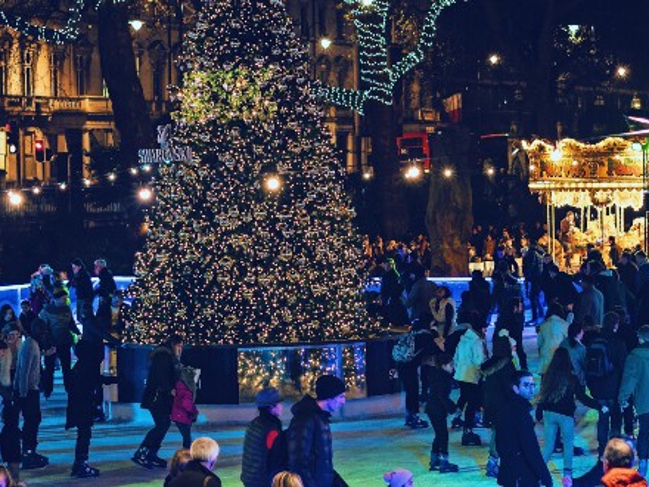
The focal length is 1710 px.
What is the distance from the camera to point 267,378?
814 inches

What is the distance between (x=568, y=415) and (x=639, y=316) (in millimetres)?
8855

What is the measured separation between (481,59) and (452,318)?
38037 millimetres

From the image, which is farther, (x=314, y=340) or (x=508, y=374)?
(x=314, y=340)

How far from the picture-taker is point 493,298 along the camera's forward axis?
27.7 meters

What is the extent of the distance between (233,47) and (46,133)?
59387mm

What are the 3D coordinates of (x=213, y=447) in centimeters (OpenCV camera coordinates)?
(-66, 120, 1011)

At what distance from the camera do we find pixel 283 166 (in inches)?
847

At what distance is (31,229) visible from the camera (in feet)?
140

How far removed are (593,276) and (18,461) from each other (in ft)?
37.9

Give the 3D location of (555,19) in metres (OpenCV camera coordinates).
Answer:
(6.94, -6.72, 51.37)

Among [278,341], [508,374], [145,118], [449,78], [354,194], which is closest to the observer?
[508,374]

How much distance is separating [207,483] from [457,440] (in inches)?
360

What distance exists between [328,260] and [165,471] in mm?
5185

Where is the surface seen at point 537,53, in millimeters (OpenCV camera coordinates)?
(6148, -5469, 49293)

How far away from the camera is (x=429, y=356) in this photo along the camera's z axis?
16.4 meters

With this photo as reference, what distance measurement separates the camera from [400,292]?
27.6 m

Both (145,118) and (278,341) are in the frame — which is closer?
(278,341)

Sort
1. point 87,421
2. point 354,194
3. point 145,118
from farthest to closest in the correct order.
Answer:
point 354,194 > point 145,118 > point 87,421

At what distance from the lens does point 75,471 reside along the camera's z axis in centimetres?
1677

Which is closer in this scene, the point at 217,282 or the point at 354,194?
the point at 217,282

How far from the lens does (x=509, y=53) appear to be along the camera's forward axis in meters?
51.5

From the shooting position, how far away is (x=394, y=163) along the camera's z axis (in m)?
46.9
